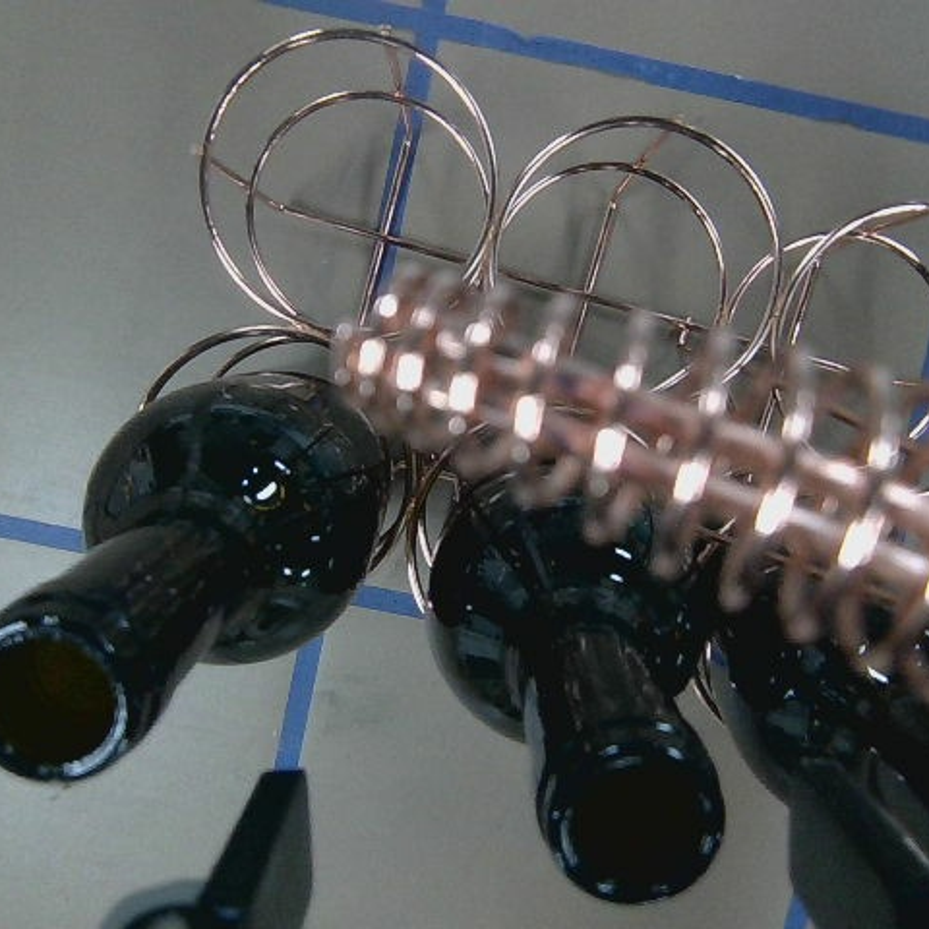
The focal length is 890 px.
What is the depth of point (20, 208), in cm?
37.0
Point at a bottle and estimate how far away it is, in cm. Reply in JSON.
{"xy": [235, 502], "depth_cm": 19.7}
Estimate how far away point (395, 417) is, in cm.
16.0
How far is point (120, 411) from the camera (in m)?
0.379
